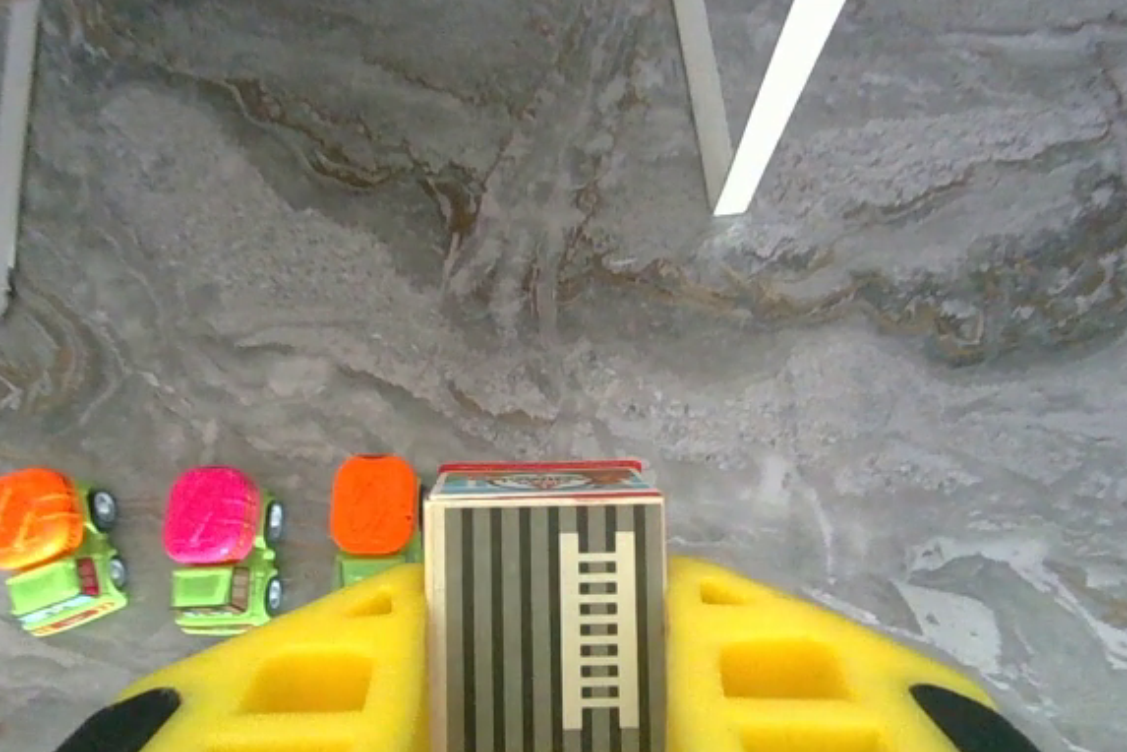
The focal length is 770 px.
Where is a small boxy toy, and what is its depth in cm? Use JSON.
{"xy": [44, 526], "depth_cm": 23.3}
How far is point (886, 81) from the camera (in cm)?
29.9
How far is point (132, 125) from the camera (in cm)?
31.4
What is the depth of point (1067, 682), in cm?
23.6
